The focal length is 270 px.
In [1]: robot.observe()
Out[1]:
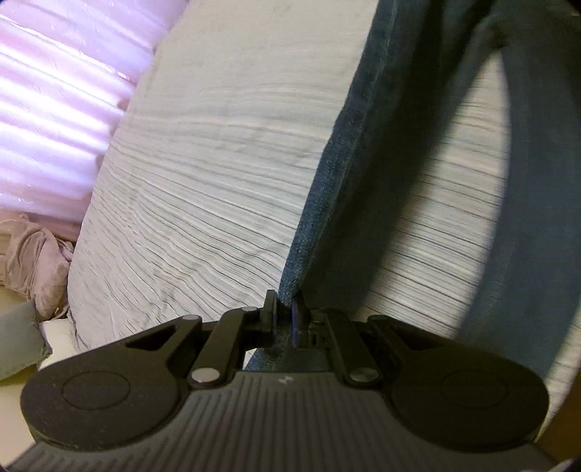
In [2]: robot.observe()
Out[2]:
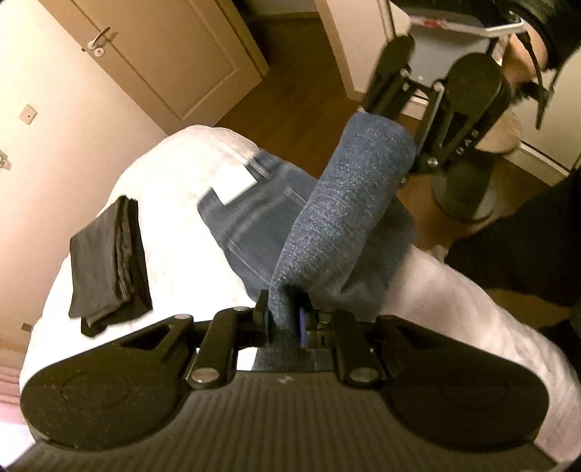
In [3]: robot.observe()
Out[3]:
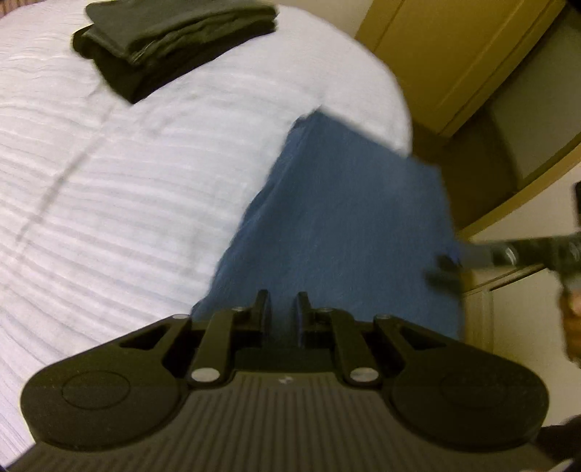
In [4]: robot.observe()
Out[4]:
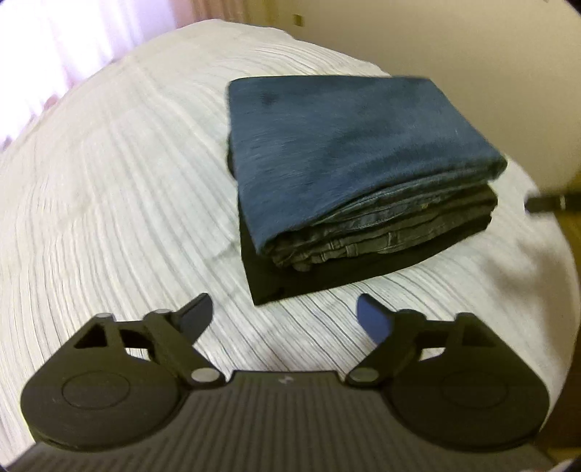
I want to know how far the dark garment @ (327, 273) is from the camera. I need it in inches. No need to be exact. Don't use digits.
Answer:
Twelve inches
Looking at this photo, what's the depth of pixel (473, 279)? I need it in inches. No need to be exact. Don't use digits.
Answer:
Twelve inches
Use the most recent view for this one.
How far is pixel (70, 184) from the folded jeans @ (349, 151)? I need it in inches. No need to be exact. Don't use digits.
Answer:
Twenty-three inches
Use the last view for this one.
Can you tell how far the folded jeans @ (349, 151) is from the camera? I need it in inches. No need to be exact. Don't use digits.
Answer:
Eleven inches
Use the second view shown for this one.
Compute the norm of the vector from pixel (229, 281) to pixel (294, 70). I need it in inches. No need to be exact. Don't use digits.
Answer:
Sixty-eight inches
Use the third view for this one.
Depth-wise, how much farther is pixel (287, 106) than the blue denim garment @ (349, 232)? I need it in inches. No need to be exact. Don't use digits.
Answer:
Three inches
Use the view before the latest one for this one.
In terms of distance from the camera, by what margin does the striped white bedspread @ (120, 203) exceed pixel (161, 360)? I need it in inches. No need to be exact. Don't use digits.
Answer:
Six inches
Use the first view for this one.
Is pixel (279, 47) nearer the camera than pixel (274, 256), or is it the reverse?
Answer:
Pixel (274, 256)
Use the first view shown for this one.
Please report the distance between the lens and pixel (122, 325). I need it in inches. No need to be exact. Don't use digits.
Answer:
Twenty-three inches
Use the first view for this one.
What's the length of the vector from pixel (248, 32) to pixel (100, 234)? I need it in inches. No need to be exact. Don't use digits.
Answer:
Thirty-two inches
